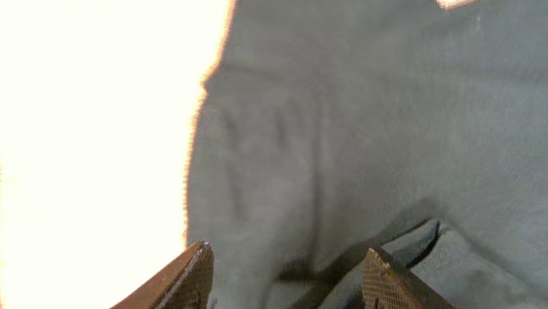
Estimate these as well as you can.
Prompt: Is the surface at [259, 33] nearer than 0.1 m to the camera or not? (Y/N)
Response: N

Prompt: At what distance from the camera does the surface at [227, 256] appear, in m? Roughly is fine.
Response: 0.25 m

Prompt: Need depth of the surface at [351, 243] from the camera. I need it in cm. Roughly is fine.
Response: 22 cm

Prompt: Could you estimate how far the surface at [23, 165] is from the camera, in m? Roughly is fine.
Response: 0.34 m

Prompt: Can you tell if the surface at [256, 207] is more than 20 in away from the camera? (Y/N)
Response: N

